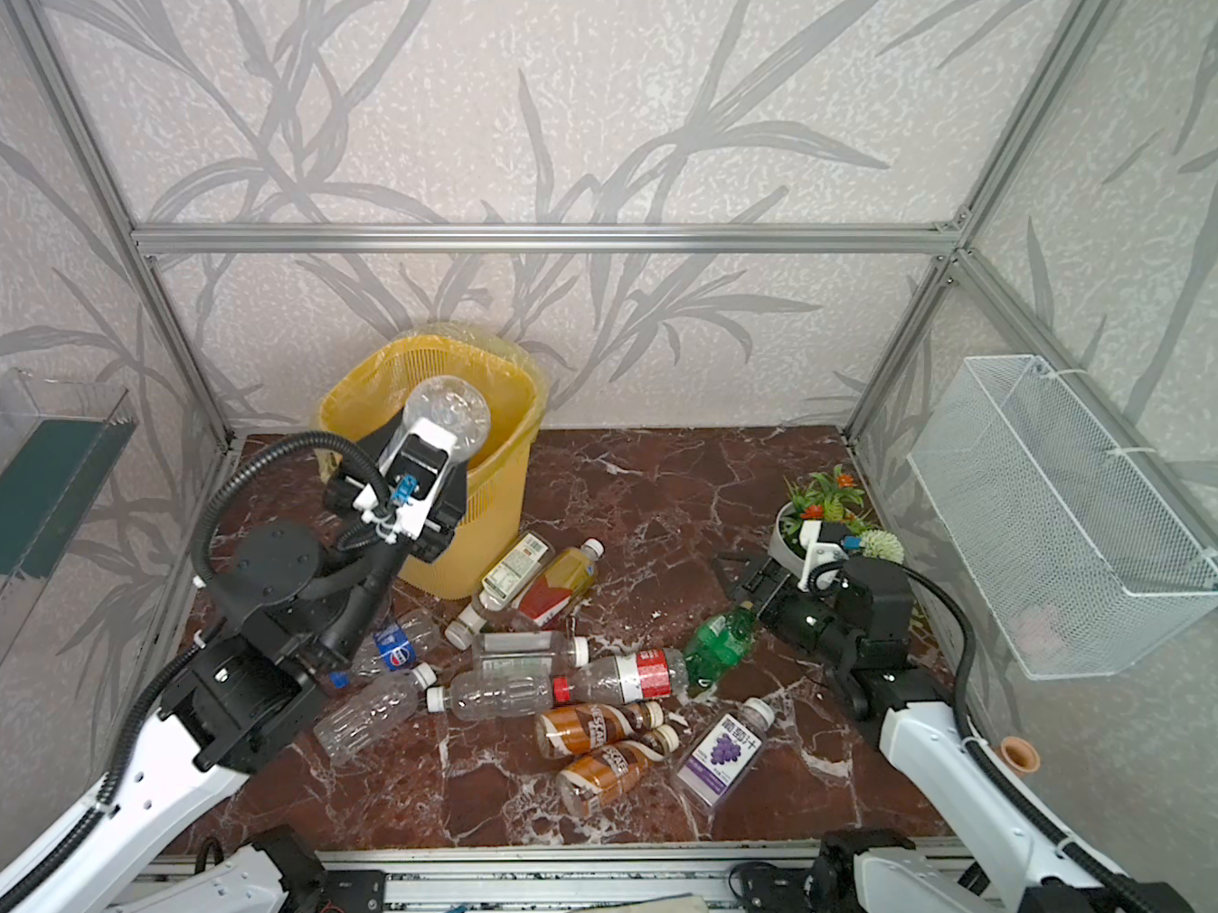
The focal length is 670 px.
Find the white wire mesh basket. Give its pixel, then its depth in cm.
(1087, 558), 63.3 cm
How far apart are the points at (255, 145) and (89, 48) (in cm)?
19.8
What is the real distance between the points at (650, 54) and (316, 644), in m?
0.78
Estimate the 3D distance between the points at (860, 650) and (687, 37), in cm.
71.9
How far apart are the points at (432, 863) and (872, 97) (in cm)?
109.6
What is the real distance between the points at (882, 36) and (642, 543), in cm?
72.5
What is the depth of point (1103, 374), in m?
0.76
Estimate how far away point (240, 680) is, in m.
0.44
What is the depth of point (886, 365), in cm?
113.4
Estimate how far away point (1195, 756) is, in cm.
66.1
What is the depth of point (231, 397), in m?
1.21
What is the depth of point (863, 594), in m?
0.64
